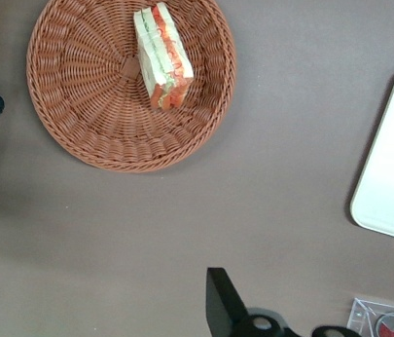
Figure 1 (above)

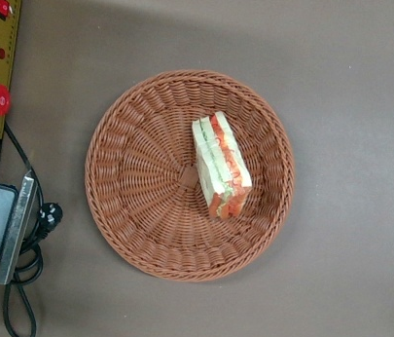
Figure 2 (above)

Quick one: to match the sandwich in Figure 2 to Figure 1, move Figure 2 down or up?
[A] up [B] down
[A] up
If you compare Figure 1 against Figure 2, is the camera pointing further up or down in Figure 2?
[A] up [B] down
[A] up
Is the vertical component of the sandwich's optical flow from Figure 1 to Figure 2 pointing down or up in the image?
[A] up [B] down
[B] down
